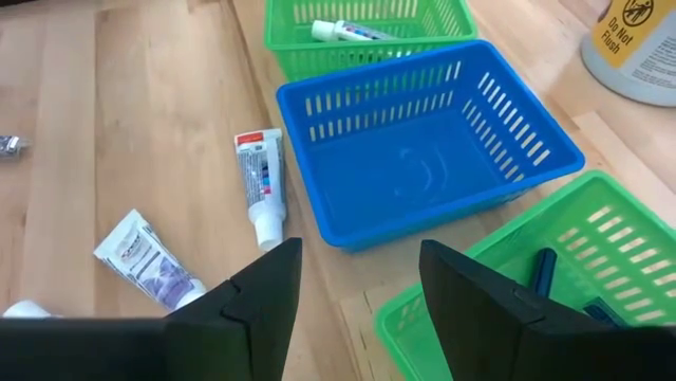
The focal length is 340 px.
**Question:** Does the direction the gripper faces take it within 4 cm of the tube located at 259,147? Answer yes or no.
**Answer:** no

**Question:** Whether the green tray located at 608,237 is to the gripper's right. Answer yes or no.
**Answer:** yes

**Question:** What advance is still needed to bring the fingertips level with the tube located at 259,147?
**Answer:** 6.3 in

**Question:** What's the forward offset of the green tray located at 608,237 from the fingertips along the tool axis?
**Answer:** 3.1 in

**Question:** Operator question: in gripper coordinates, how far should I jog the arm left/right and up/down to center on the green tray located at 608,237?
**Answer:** right: 5.8 in / down: 1.5 in

